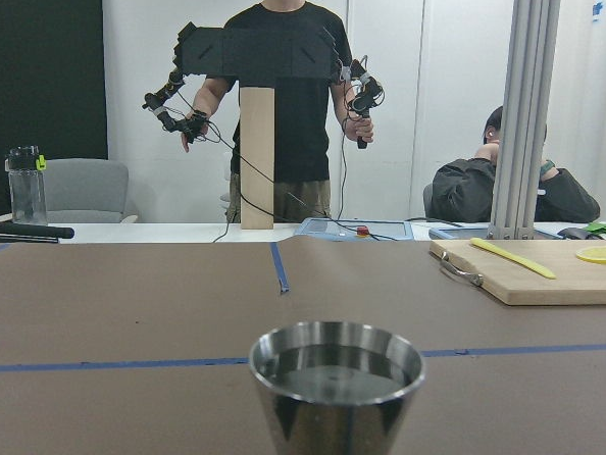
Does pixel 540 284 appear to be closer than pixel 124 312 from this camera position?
No

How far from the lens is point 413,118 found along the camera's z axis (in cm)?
273.3

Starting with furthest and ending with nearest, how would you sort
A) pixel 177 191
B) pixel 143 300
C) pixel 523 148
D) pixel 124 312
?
pixel 177 191 → pixel 523 148 → pixel 143 300 → pixel 124 312

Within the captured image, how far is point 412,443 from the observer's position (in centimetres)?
35.1

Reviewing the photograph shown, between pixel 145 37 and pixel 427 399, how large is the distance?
99.76 inches

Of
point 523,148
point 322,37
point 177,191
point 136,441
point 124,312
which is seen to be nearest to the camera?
point 136,441

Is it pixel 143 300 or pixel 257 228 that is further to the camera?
pixel 257 228

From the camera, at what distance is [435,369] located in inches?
18.67

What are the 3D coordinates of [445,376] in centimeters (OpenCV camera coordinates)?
(13.8, 14.5, 46.1)

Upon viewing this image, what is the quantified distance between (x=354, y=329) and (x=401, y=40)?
2679 millimetres

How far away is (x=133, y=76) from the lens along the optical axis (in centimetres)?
249.3

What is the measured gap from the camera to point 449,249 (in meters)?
0.85

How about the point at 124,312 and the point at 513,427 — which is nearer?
the point at 513,427

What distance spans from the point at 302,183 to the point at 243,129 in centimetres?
41.4

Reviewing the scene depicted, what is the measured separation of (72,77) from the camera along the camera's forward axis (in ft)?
7.70

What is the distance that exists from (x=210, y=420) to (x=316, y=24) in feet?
4.80

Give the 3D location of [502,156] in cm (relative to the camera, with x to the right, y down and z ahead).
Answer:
(32.6, -11.6, 77.8)

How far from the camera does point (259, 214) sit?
1.38 meters

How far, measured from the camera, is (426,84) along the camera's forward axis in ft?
8.90

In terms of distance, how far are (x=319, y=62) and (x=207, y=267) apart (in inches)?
30.75

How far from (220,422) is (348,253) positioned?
643mm

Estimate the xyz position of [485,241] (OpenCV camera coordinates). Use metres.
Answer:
(0.317, 0.024, 0.830)

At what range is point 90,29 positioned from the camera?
2.34 metres
